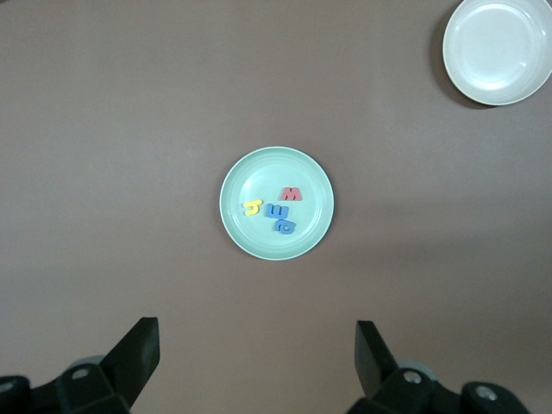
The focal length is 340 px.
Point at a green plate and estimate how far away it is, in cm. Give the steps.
Pixel: (260, 237)
Endpoints: (219, 203), (334, 203)
Apparent span = 334 − 219 = 115 px
Physical span ≈ 20.1 cm
Distance from the camera = focal length × physical span ÷ apparent span = 340 × 20.1 ÷ 115 = 59.4 cm
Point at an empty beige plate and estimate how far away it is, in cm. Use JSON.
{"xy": [498, 47], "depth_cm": 58.1}
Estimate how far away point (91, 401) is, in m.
0.091
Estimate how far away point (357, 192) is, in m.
0.611
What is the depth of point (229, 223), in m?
0.595
